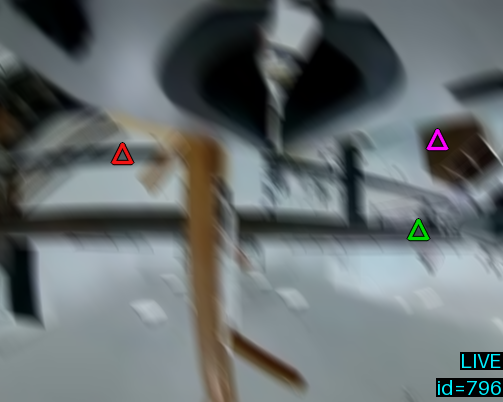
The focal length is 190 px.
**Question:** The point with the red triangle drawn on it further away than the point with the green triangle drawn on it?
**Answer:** No.

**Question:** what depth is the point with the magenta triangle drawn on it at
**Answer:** Roughly 37.1 centimetres.

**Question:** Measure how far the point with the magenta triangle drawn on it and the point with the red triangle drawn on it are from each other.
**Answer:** Roughly 84.5 centimetres.

